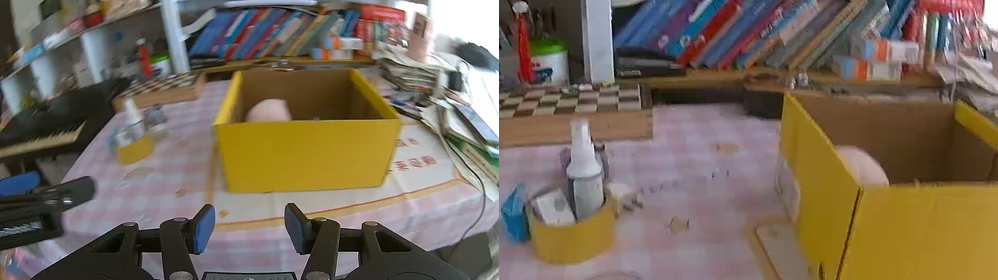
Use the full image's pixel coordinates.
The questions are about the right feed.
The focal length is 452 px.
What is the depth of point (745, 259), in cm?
41.6
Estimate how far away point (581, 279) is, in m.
0.385
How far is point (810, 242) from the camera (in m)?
0.399
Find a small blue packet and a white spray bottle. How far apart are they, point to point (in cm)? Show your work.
Small blue packet: pixel (516, 213), depth: about 41.1 cm
White spray bottle: pixel (585, 174), depth: about 40.1 cm
Difference across the image: about 8.1 cm
Depth difference = 41.1 - 40.1 = 1.0 cm
Straight-line distance = sqrt(difference across the image^2 + depth difference^2) = sqrt(8.1^2 + 1.0^2) = 8.2 cm
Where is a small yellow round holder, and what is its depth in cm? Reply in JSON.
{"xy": [573, 231], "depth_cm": 39.3}
